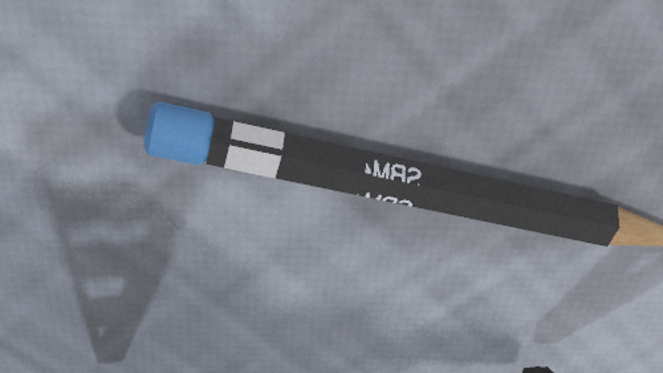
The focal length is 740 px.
Query: How much depth separates the surface at (17, 24) from the surface at (541, 353)? No need to be exact. Answer in a sentence.
Result: The gap is 5 centimeters.
Query: Report the depth value at the pencil at (395, 179). No need to be exact. Tell me briefly.
Result: 12 centimeters from the camera.
Query: How far is the surface at (17, 24) away from the pencil at (395, 179)? No need to be exact. Answer in a sentence.
Result: They're about 6 centimeters apart.
